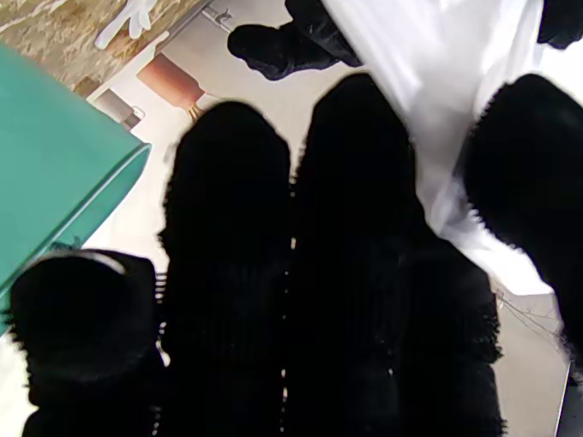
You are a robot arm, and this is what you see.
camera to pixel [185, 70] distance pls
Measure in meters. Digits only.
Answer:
0.875
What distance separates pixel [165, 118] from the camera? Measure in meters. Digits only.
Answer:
0.838
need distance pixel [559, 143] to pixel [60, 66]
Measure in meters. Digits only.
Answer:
0.558
